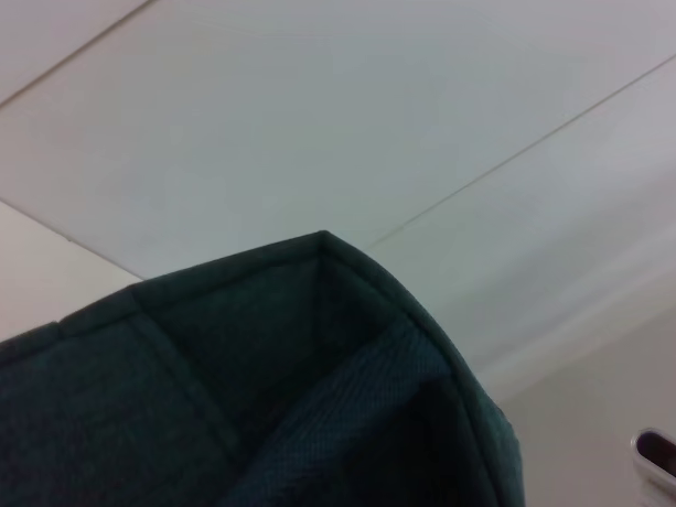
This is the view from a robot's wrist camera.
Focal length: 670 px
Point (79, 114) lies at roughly sixteen inches from the camera.
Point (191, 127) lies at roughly seventeen inches from the camera.
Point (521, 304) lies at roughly forty-three inches from the camera.
